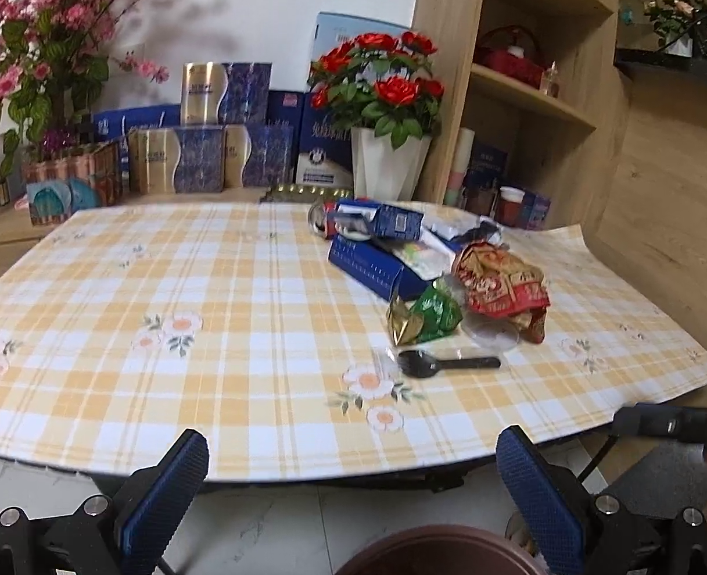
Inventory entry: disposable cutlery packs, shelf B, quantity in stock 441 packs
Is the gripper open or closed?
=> The gripper is open, with its two fingers far apart.
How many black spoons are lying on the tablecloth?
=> There is one black spoon on the tablecloth.
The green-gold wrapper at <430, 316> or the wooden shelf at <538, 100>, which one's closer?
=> The green-gold wrapper.
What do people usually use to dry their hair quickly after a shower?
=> a hair dryer
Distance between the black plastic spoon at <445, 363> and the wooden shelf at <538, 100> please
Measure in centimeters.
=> Approximately 74.1 centimetres.
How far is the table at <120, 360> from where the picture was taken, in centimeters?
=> Approximately 24.2 centimetres.
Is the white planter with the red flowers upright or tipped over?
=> upright
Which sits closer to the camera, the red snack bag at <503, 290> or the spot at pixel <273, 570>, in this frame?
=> The red snack bag at <503, 290>.
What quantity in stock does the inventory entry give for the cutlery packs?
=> 441 packs
